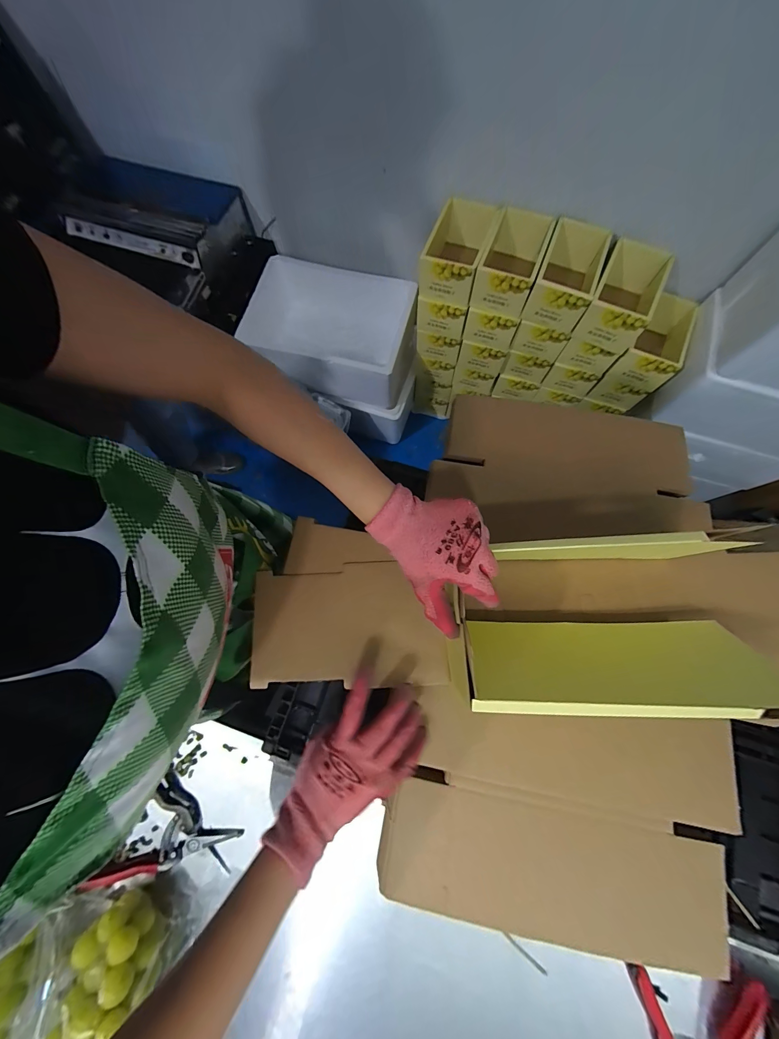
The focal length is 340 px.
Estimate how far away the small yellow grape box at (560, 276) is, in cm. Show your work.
Edge pixels: (588, 223), (547, 327)
Real size ≈ 28.7 cm
Size in pixels = √((588 − 547)² + (327 − 223)²) = 112 px
Distance from the camera = focal length × real size ÷ size in pixels = 340 × 28.7 ÷ 112 = 87.1 cm
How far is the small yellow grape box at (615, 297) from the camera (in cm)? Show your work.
Edge pixels: (650, 246), (600, 348)
Real size ≈ 29.0 cm
Size in pixels = √((650 − 600)² + (348 − 246)²) = 114 px
Distance from the camera = focal length × real size ÷ size in pixels = 340 × 29.0 ÷ 114 = 86.5 cm
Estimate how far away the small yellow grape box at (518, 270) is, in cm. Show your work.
Edge pixels: (532, 211), (493, 314)
Real size ≈ 29.0 cm
Size in pixels = √((532 − 493)² + (314 − 211)²) = 110 px
Distance from the camera = focal length × real size ÷ size in pixels = 340 × 29.0 ÷ 110 = 89.6 cm
